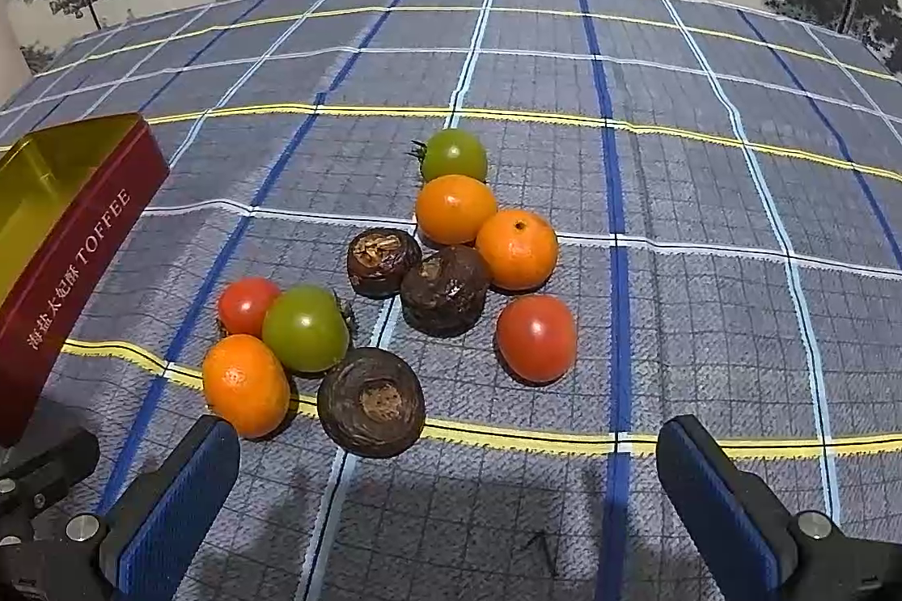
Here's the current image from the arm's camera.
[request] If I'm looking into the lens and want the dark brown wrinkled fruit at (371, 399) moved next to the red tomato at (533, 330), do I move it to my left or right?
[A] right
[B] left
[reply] [B]
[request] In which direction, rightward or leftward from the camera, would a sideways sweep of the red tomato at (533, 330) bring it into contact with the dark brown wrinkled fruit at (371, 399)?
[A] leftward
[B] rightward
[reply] [A]
